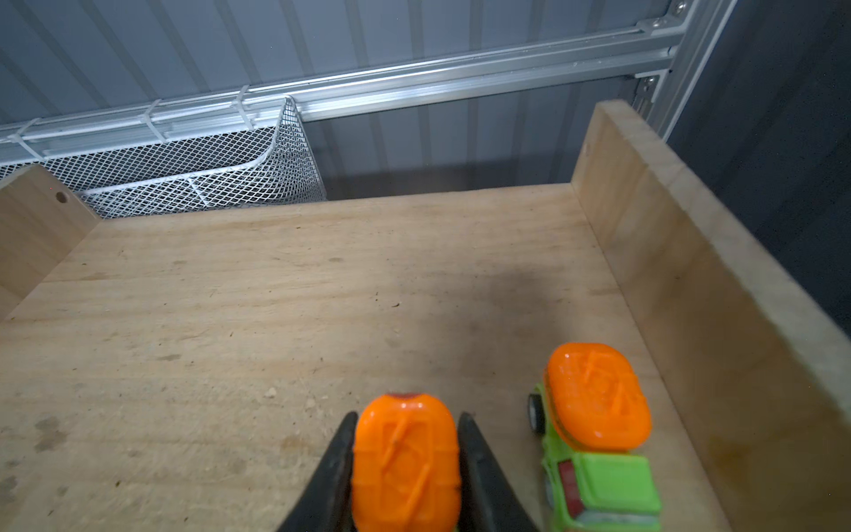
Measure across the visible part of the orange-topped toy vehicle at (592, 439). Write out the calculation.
Actual size ≈ 3.1 cm
Opposite edges: (543, 445), (649, 433)
Size in the image = √((649 - 543)² + (445 - 433)²) = 107 px
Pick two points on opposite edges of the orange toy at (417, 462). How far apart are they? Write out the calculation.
Actual size ≈ 2.6 cm
Opposite edges: (353, 462), (458, 462)
Size in the image = 458 - 353 = 105 px
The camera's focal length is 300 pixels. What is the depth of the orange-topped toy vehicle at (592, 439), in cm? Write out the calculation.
Depth = focal length × actual size / size in the image = 300 × 3.1 / 107 = 8.7 cm
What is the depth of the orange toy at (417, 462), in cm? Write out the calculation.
Depth = focal length × actual size / size in the image = 300 × 2.6 / 105 = 7.4 cm
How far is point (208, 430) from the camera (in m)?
0.133
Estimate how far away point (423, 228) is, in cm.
19.3
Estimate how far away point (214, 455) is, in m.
0.126
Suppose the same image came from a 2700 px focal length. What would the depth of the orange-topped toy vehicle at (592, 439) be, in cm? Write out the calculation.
Depth = focal length × actual size / size in the image = 2700 × 3.1 / 107 = 78.2 cm
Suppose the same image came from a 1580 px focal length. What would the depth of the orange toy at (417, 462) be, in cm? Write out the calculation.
Depth = focal length × actual size / size in the image = 1580 × 2.6 / 105 = 39.1 cm
